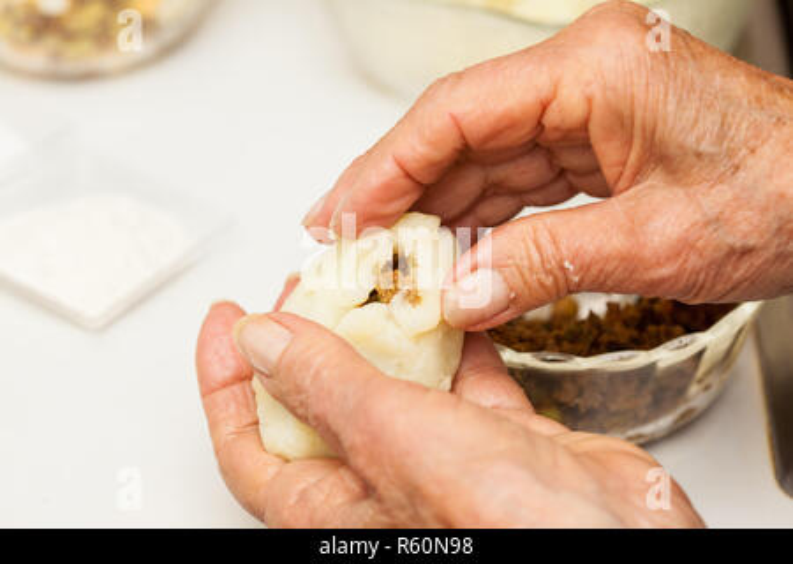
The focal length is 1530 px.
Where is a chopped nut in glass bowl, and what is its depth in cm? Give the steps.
Pixel: (624, 362)
Opposite edges: (508, 365), (737, 355)
Size in the image = sqrt((737 - 508)^2 + (365 - 355)^2) = 229 px
Actual size: about 7.5 cm
Distance from the camera = focal length * actual size / size in the image = 1530 * 7.5 / 229 = 50.1 cm
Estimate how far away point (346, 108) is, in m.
0.66
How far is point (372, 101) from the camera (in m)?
0.66
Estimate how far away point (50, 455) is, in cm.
51.4
